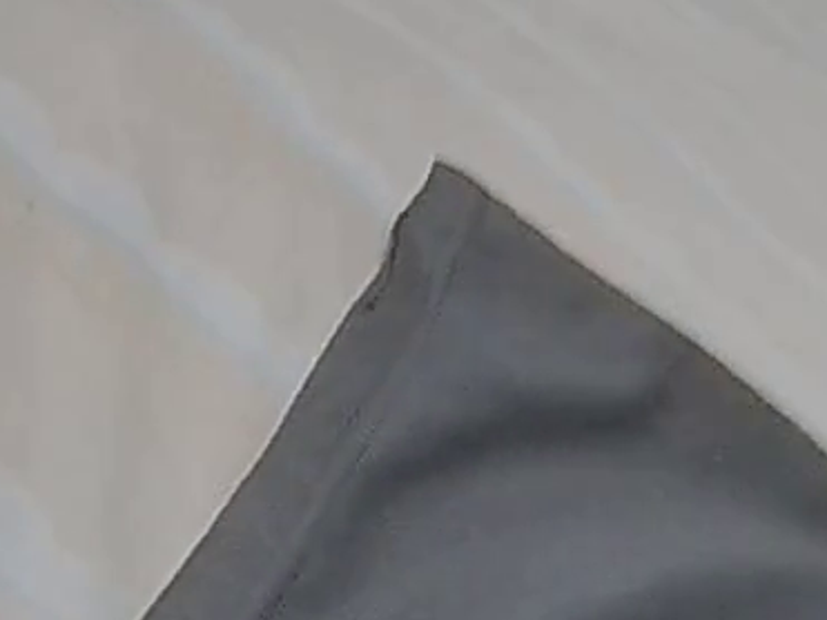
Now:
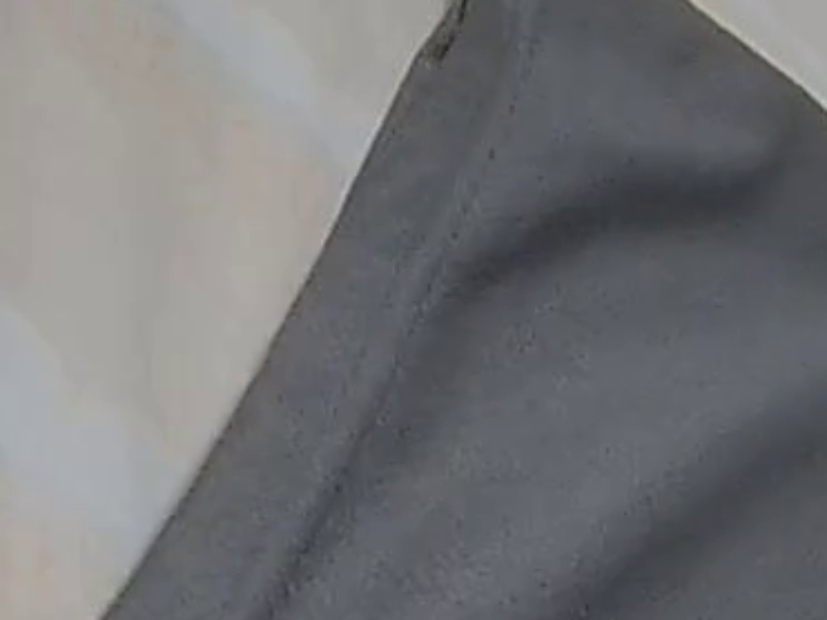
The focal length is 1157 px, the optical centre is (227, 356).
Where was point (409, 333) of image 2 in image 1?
[326, 517]
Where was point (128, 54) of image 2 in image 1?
[115, 303]
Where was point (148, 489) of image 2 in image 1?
[114, 618]
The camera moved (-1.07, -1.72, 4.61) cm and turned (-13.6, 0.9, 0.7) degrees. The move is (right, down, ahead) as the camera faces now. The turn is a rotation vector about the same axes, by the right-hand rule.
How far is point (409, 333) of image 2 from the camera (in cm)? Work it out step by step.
Match in image 1: (326, 517)
Lens distortion: small
Corrected for the turn = (326, 517) rotated by (13.6, -0.9, -0.7) degrees = (307, 240)
Disparity in x = 307 - 409 = -102 px
Pixels from centre = 307 - 227 = 80 px
Depth = (focal length * move right - pixels from centre * move ahead) / disparity = (1157 * (-1.07) - 80 * 4.61) / (-102) = (-1237.99 - 368.8) / (-102) = -1606.79 / (-102) = 15.8 cm
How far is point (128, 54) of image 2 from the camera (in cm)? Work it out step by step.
Match in image 1: (115, 303)
Lens distortion: small
Corrected for the turn = (115, 303) rotated by (13.6, -0.9, -0.7) degrees = (89, 21)
Disparity in x = 89 - 128 = -39 px
Pixels from centre = 89 - 227 = -138 px
Depth = (focal length * move right - pixels from centre * move ahead) / disparity = (1157 * (-1.07) - (-138) * 4.61) / (-39) = (-1237.99 - (-636.18)) / (-39) = -601.81 / (-39) = 15.4 cm
